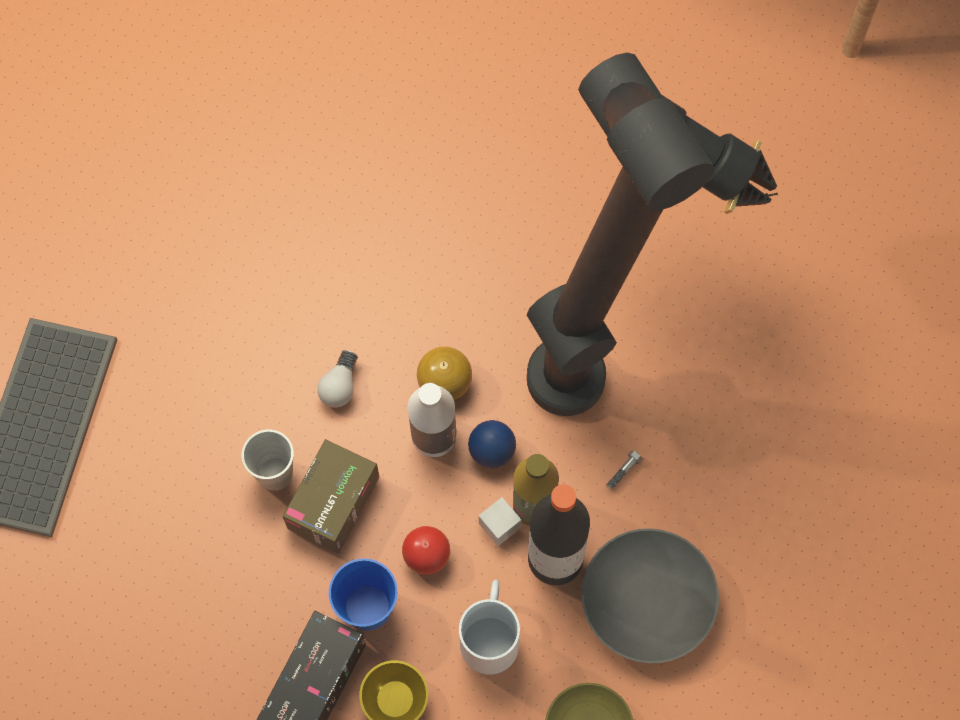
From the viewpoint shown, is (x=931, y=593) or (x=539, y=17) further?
(x=539, y=17)

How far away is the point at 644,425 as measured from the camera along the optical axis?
8.272 ft

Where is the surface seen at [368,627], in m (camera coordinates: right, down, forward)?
(-0.147, 0.353, 2.361)

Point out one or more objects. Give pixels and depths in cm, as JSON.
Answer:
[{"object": "bottle", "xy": [533, 484], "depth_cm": 232.8}, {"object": "keyboard", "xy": [47, 420], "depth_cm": 251.2}]

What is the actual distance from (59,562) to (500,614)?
0.611 meters

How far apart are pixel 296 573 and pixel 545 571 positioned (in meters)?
0.345

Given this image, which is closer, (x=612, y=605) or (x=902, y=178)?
(x=612, y=605)

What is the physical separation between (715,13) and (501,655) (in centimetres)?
107.3

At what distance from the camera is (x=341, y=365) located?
2.516 metres

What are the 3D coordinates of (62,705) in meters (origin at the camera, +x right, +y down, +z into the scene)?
(-0.557, 0.461, 2.388)

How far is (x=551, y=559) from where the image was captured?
2314 millimetres

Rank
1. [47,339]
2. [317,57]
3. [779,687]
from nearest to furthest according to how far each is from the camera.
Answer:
[779,687] < [47,339] < [317,57]

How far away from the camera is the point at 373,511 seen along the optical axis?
248.0cm

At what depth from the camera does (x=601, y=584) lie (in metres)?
2.426

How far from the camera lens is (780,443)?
8.237ft

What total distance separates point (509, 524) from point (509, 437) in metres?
0.120

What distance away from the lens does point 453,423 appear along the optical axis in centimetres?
243.0

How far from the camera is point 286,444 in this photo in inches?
95.97
